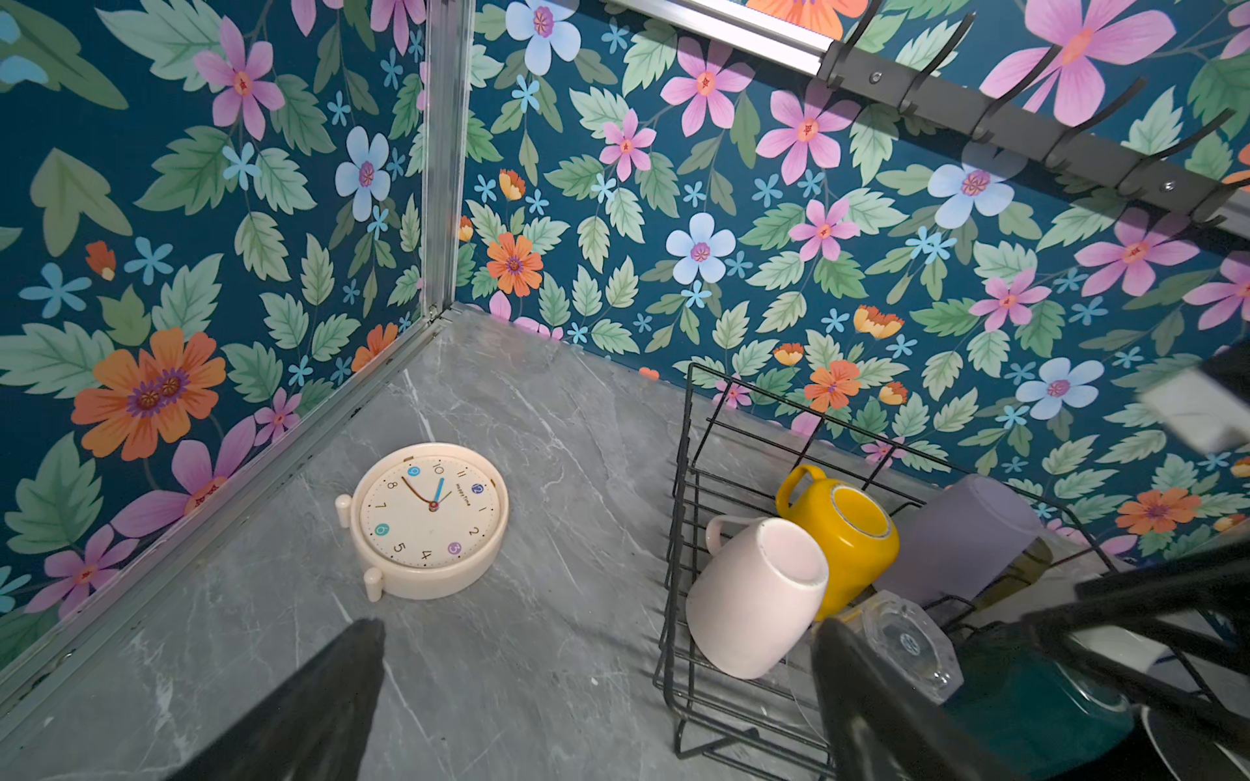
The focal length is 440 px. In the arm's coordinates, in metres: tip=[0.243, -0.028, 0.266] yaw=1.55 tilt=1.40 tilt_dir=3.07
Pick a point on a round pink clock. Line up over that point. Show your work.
Round pink clock: at (427, 521)
Spot straight below the gripper: below the image
Offset right in the image ≈ -0.079 m
Offset up in the image ≈ 0.185 m
Image right, in the arm's axes = (cos(yaw), sin(yaw)) = (cos(1.55), sin(1.55)) = (0.021, 1.000)
Image up, in the arm's axes = (-sin(yaw), cos(yaw)) = (-1.000, 0.021)
Move = offset right × image right + offset up × image up = -0.079 × (0.021, 1.000) + 0.185 × (-1.000, 0.021) = (-0.187, -0.075) m
Goal = tip + move = (0.243, -0.028) + (-0.187, -0.075) = (0.056, -0.103) m
Distance to move = √((-0.187)² + (-0.075)²) = 0.201 m
Lined up already (within 0.02 m)? 0.201 ≥ 0.02, so no
